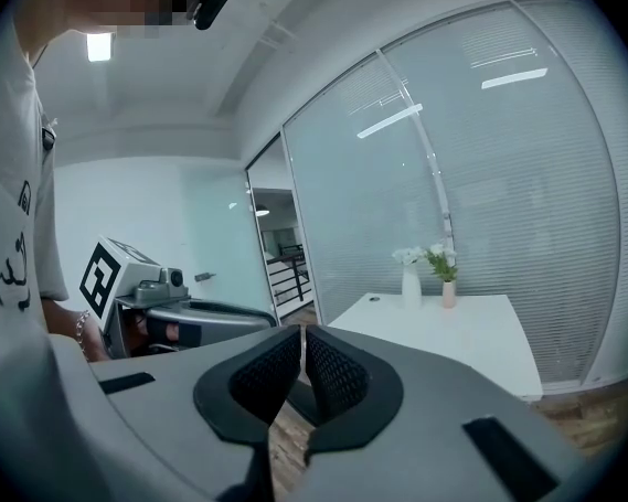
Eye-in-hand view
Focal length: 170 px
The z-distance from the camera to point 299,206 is 138.3 cm.
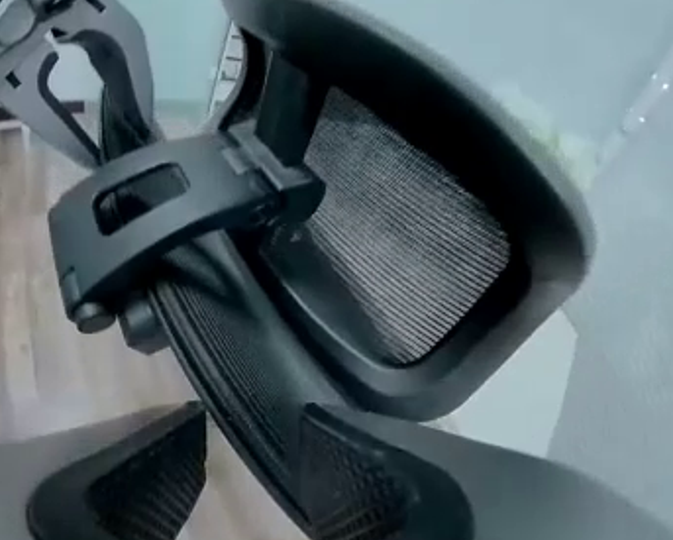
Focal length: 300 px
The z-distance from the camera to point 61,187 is 91.9 cm.
